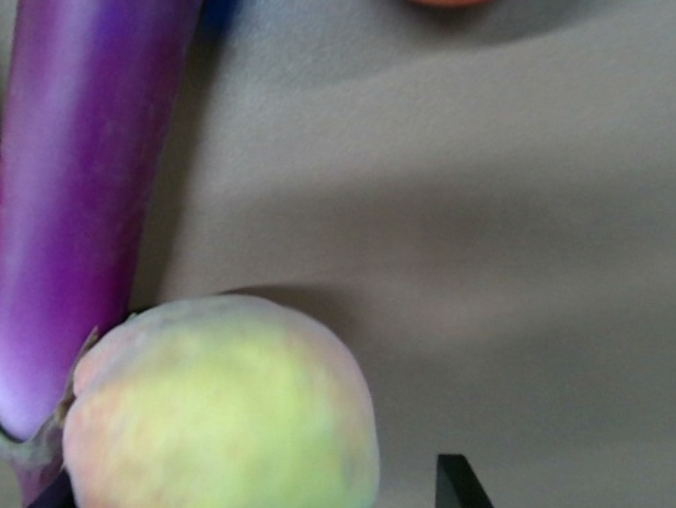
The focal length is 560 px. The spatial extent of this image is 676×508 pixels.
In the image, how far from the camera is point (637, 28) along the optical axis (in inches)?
6.05

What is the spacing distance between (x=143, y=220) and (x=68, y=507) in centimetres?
7.3

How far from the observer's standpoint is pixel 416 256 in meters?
0.168

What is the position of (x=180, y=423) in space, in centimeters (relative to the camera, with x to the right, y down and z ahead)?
(-3.3, 3.6, 11.5)

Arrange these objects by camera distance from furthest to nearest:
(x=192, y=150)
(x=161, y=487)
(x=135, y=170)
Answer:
(x=192, y=150)
(x=135, y=170)
(x=161, y=487)

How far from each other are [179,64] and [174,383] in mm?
79

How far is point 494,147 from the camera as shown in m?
0.161

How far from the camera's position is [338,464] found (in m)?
0.122

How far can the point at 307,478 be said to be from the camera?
4.64 inches

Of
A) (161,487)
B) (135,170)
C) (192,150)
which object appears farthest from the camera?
(192,150)

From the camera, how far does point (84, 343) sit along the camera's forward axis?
0.478ft

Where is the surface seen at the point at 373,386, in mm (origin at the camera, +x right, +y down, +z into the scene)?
(11, 43, 179)

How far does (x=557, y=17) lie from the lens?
0.153m

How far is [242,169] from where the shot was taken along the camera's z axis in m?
0.164

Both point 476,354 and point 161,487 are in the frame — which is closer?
point 161,487

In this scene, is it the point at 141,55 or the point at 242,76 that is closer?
the point at 141,55

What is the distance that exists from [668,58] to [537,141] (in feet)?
0.132

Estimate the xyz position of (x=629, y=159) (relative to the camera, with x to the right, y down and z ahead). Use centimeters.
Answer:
(8.2, -2.7, 16.0)

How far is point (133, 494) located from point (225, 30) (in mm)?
121

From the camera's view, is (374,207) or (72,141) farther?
(374,207)

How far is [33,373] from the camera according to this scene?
0.142 meters

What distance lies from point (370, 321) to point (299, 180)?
48 millimetres

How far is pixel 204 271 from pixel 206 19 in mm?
73
